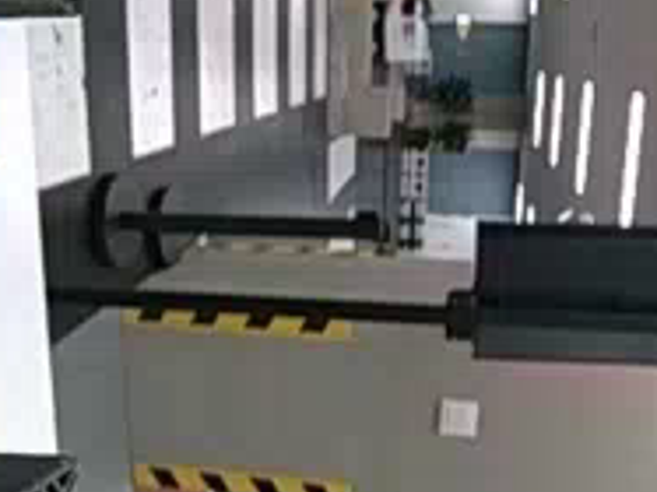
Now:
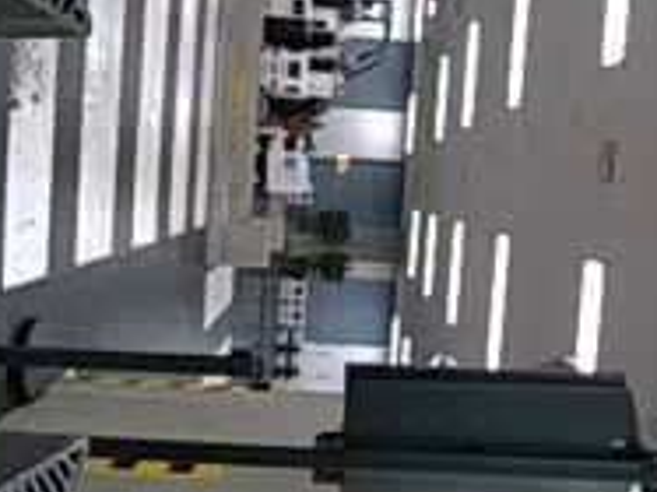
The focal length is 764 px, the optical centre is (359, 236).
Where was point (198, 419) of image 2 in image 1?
[328, 281]
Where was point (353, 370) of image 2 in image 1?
[483, 229]
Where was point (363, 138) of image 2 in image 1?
[484, 1]
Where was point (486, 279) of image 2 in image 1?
[619, 141]
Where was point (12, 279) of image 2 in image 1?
[141, 149]
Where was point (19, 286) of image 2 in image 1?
[148, 155]
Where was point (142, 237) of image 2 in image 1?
[263, 107]
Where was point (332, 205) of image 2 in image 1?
[452, 73]
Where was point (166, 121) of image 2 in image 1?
out of view
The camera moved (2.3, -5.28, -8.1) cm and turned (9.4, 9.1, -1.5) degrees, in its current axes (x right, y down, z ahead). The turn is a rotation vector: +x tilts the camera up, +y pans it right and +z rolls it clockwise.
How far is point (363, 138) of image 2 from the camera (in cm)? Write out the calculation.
Match in image 1: (484, 1)
Lens distortion: small
Corrected for the turn = (484, 1) rotated by (-9.4, -9.1, 1.5) degrees = (363, 137)
Shift in y = 137 - 138 = -1 px, too small to triangulate
Depth ≈ 1253.6 cm
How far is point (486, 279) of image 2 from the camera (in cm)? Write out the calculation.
Match in image 1: (619, 141)
Lens distortion: small
Corrected for the turn = (619, 141) rotated by (-9.4, -9.1, 1.5) degrees = (489, 273)
Shift in y = 273 - 279 = -6 px, too small to triangulate
Depth ≈ 724.2 cm
